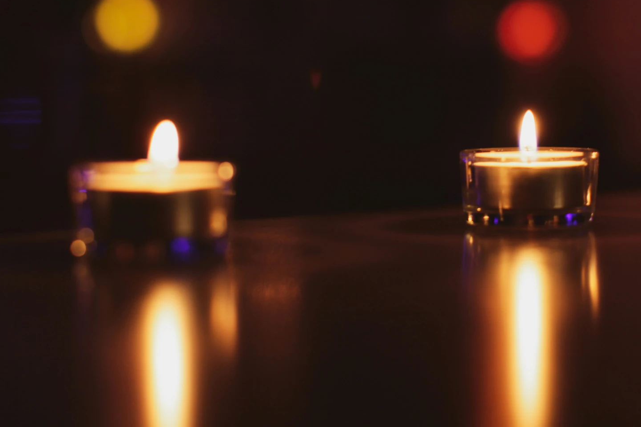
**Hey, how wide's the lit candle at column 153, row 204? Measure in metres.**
0.050m

